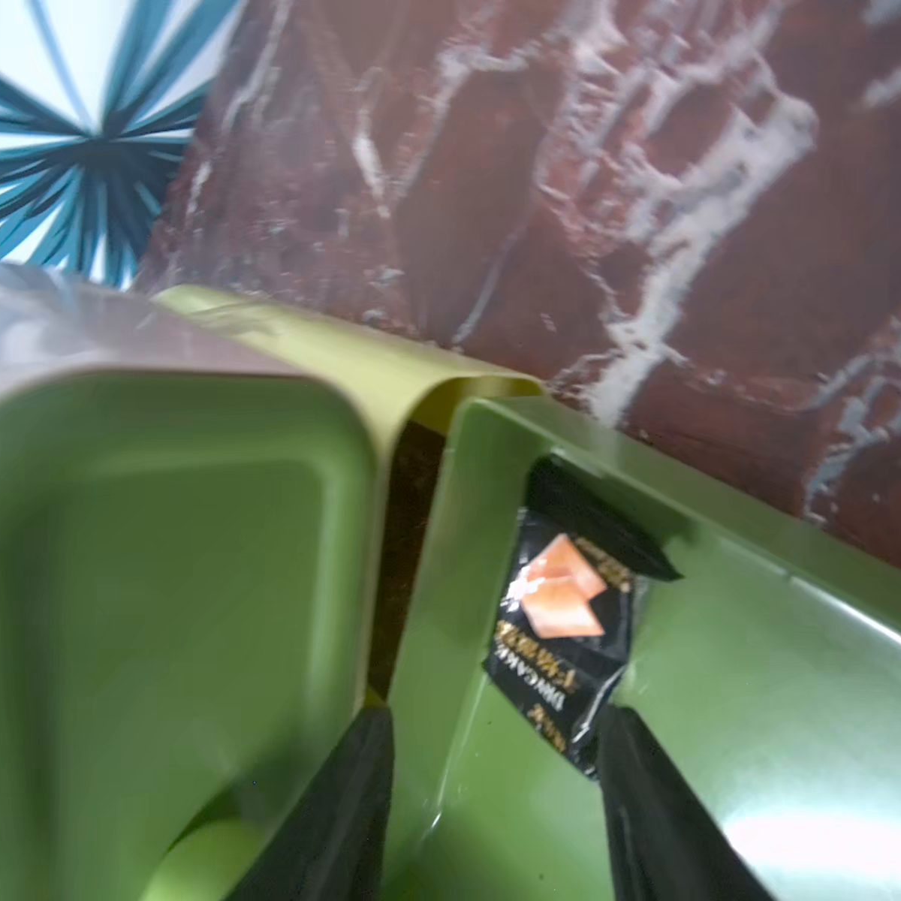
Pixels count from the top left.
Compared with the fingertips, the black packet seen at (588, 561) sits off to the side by 26 mm right.
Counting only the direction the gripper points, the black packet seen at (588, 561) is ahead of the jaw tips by 51 mm.
